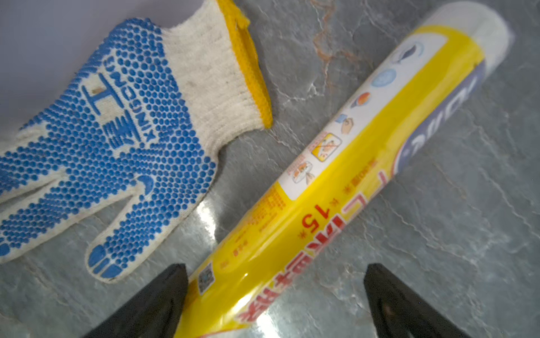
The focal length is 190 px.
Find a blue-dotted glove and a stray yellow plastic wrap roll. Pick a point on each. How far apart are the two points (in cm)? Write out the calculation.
Blue-dotted glove: at (166, 93), depth: about 10.9 cm
Stray yellow plastic wrap roll: at (439, 65), depth: about 7.8 cm
Offset in the image plane: about 13.0 cm
Depth offset = 10.9 - 7.8 = 3.1 cm
Straight-line distance = sqrt(offset in the image plane^2 + depth offset^2) = sqrt(13.0^2 + 3.1^2) = 13.4 cm
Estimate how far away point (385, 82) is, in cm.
8.4
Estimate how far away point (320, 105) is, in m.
0.116
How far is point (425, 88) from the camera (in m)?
0.078
